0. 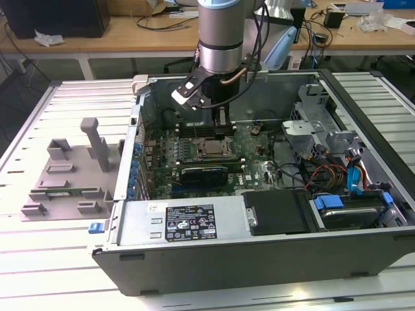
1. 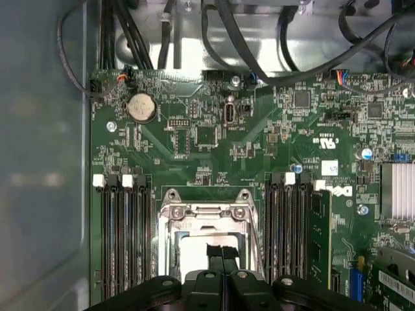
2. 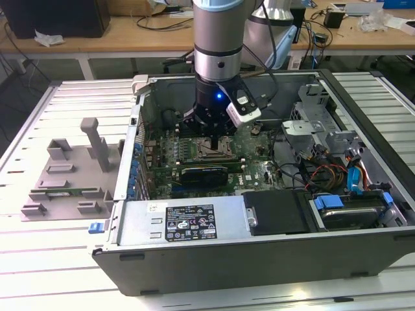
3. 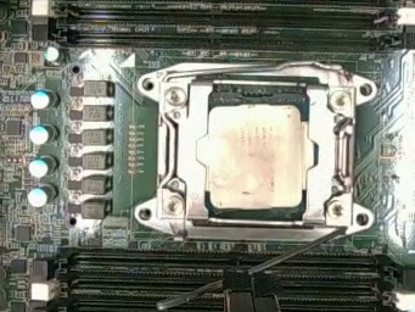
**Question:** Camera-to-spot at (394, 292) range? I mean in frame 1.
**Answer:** It's about 16.0 centimeters away.

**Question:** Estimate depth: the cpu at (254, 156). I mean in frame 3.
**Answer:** Maybe 20.4 centimeters.

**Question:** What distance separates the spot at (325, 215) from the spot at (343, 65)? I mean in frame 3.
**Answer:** Around 6.5 centimeters.

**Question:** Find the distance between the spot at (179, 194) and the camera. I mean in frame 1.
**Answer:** Roughly 19.9 centimeters.

